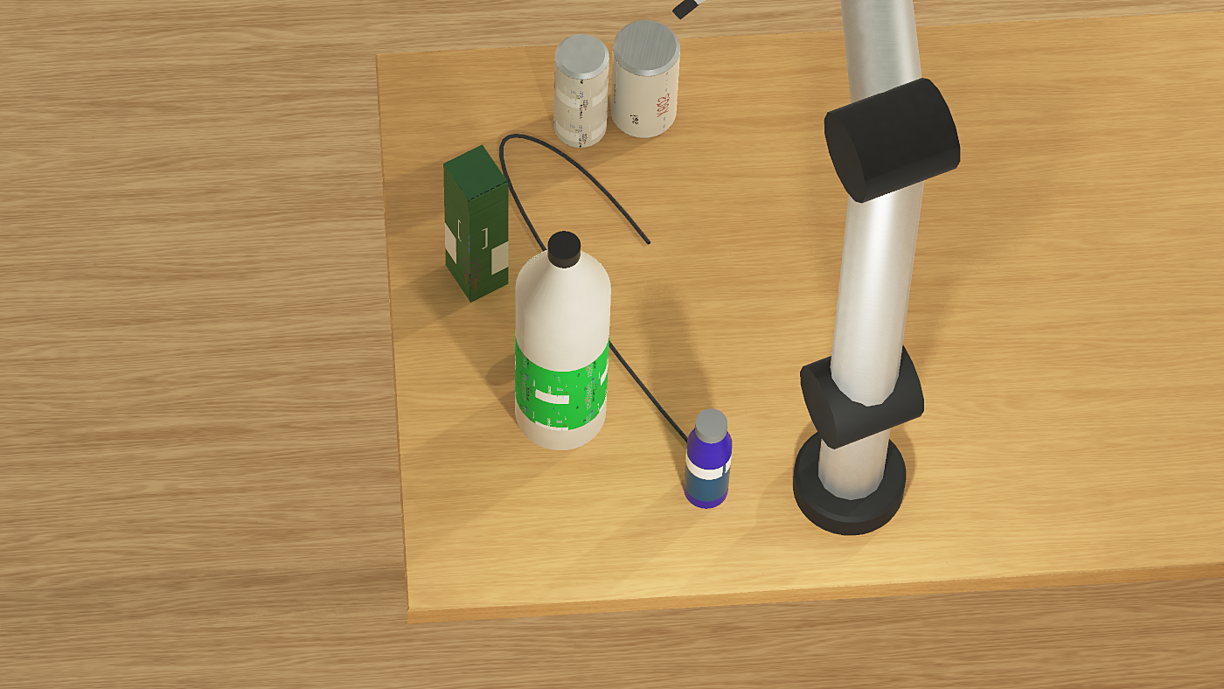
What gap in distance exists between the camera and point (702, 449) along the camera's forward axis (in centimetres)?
418.8

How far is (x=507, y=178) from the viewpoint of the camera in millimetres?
4451

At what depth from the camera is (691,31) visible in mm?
5268

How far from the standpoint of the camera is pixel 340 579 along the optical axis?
4.91 m

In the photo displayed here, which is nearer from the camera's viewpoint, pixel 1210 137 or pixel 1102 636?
pixel 1210 137

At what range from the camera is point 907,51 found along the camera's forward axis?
150.24 inches

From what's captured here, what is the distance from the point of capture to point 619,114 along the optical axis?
14.633 feet

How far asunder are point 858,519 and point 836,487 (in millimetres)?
38

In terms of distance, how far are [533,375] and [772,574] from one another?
0.30m

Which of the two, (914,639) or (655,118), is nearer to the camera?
(655,118)

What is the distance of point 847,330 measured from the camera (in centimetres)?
399.0

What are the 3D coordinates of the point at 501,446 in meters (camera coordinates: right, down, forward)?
(-0.106, 0.098, 4.307)

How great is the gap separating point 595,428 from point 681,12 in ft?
1.34

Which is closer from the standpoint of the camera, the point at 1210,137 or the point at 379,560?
the point at 1210,137

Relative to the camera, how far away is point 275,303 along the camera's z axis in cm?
507.5

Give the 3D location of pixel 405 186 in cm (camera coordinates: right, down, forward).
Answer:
(-20.5, -15.6, 444.8)

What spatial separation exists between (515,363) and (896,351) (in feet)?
1.33
